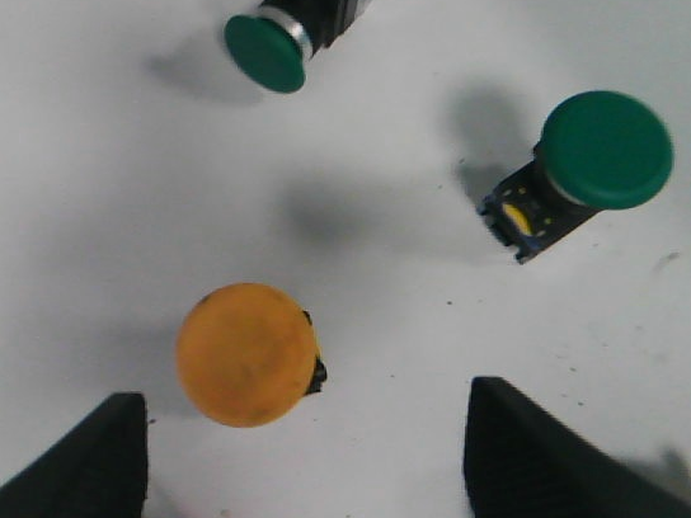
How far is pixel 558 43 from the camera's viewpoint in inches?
10.86

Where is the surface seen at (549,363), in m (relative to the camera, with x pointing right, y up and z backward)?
(0.079, -0.041, -0.247)

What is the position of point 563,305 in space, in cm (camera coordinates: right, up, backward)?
(8.6, -1.8, -25.3)

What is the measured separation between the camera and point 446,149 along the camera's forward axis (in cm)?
26.2

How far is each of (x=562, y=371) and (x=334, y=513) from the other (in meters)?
0.102

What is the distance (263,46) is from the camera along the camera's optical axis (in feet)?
0.776

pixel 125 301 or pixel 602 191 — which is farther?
pixel 125 301

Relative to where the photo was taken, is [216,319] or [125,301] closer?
[216,319]

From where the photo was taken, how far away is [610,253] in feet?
0.846

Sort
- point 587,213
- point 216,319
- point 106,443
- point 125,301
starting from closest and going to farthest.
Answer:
point 106,443 → point 216,319 → point 587,213 → point 125,301

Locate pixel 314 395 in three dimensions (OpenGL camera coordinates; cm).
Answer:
(-1.2, -5.2, -23.9)

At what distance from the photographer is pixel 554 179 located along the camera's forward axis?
0.193 m

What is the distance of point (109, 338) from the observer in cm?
23.8

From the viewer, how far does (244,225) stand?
0.824 feet

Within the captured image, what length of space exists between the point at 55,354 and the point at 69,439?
0.544 ft

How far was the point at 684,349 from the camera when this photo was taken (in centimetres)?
25.1

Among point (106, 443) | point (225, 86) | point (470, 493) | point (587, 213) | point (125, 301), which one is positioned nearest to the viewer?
point (106, 443)

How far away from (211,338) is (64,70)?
158 millimetres

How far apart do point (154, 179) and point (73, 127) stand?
41 mm

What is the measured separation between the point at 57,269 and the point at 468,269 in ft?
0.533

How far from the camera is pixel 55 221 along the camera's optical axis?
24.6cm

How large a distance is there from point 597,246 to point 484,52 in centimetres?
9.6

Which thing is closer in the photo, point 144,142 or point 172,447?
point 172,447
